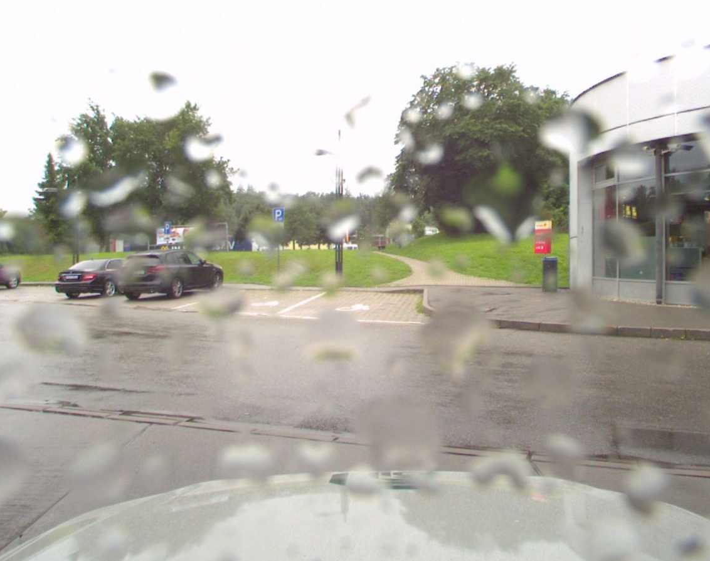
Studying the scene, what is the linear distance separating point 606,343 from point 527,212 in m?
34.7

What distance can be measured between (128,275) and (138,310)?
379 cm

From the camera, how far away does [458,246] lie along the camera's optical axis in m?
35.0

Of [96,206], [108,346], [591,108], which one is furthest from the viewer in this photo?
[96,206]

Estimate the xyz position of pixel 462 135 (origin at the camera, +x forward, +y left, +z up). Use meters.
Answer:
(43.13, -7.81, 10.38)

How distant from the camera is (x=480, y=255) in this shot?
29.5 metres

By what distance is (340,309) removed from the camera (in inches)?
614

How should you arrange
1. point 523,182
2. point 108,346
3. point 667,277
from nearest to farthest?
1. point 108,346
2. point 667,277
3. point 523,182

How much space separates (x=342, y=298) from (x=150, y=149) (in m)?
48.7

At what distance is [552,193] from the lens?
4037cm

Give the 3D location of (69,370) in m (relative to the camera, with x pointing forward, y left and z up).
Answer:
(8.16, 3.71, -1.15)

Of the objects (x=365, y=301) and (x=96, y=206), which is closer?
(x=365, y=301)

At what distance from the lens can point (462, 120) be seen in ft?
135

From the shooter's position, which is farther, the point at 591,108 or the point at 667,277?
the point at 591,108

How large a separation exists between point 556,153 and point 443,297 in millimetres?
30679

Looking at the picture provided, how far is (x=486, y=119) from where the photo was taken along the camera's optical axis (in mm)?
39796

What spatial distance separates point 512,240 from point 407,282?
640 inches

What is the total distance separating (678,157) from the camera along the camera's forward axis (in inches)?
612

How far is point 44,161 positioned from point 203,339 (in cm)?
4425

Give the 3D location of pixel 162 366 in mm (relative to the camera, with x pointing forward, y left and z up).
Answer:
(8254, 2544, -1116)

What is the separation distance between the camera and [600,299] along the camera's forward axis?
14401 millimetres

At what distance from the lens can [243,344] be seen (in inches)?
388

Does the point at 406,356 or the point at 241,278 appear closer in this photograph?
the point at 406,356
